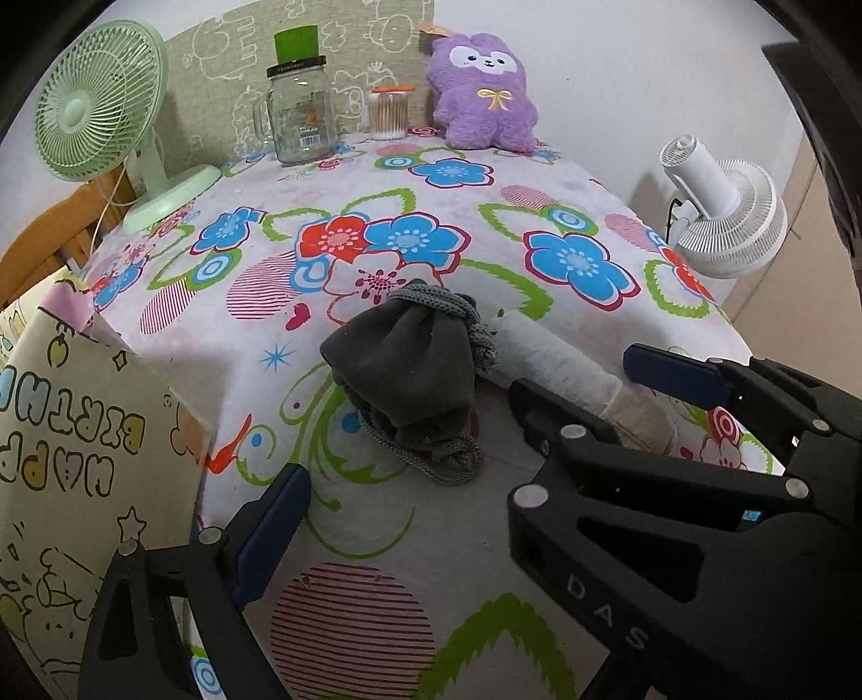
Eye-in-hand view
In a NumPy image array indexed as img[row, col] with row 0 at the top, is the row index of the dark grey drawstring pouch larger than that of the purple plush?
Yes
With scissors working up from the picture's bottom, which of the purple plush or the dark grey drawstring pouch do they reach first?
The dark grey drawstring pouch
